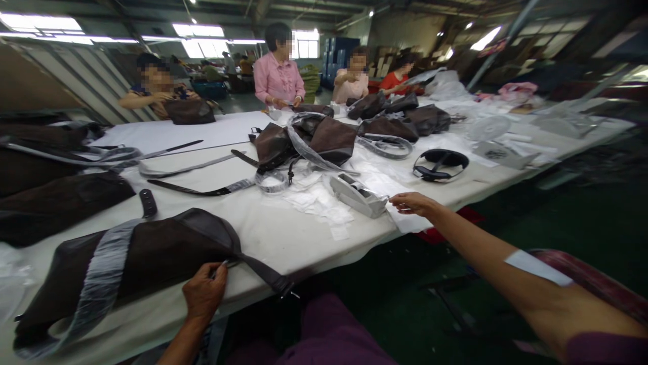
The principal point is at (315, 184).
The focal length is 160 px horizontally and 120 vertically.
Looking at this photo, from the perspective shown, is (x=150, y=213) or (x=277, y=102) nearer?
(x=150, y=213)

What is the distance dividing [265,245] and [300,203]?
0.202 m

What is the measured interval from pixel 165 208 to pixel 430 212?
2.706 feet

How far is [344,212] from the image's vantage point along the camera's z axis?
1.723 feet

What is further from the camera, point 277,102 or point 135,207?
point 277,102

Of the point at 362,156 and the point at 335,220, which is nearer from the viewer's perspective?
the point at 335,220

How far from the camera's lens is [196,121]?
1188 millimetres

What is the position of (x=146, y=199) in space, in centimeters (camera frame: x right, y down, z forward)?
(-64.5, 7.8, 60.5)

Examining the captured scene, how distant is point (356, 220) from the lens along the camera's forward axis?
51.2cm

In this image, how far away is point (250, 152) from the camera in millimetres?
882

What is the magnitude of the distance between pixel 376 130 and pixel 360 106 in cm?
53.5

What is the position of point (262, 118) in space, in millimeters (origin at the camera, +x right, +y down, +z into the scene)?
(-461, -762, 1383)

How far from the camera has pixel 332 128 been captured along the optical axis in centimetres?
71.7

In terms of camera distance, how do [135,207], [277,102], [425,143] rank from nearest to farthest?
1. [135,207]
2. [425,143]
3. [277,102]

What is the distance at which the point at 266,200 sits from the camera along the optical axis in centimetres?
58.4

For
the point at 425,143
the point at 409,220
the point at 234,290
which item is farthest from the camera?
the point at 425,143

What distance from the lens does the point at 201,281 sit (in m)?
0.318

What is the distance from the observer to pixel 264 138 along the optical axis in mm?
744

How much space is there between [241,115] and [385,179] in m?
1.484

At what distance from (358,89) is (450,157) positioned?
5.318 feet

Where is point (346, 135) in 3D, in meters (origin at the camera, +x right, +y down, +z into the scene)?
(0.140, -0.290, 0.702)

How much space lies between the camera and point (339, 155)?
25.84 inches

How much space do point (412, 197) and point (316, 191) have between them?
1.048 ft
